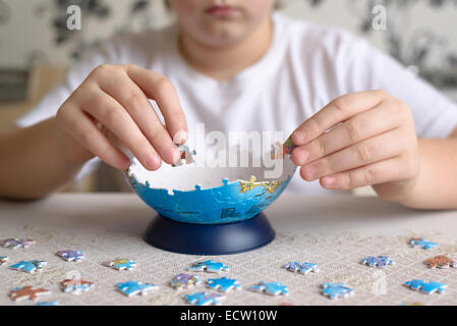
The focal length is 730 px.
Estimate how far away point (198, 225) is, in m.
0.629
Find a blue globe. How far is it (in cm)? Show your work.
Position in the image: (212, 198)
Edge pixels: (140, 198), (285, 187)
Size in pixels = √((285 − 140)² + (198 − 187)²) = 145 px
True size ≈ 12.1 cm
Depth = focal length × true size ÷ size in pixels = 730 × 12.1 ÷ 145 = 60.9 cm
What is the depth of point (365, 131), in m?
0.629
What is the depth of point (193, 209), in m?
0.612
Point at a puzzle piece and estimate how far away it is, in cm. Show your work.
Position in the image: (426, 286)
Edge pixels: (405, 283), (445, 288)
Size in pixels = √((445 − 405)² + (288 − 283)²) = 40 px
True size ≈ 3.0 cm
Depth = focal length × true size ÷ size in pixels = 730 × 3.0 ÷ 40 = 54.8 cm
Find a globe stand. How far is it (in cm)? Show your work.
Position in the image: (209, 235)
Edge pixels: (145, 236), (274, 235)
Size in pixels = √((274 − 145)² + (236 − 235)²) = 129 px
True size ≈ 11.1 cm
Depth = focal length × true size ÷ size in pixels = 730 × 11.1 ÷ 129 = 62.8 cm
